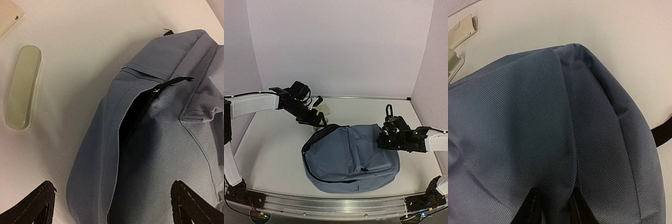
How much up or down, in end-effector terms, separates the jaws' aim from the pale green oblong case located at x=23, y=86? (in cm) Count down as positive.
-4

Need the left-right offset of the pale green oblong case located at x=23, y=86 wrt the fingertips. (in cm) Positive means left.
10

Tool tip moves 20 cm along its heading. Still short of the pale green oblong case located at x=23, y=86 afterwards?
no

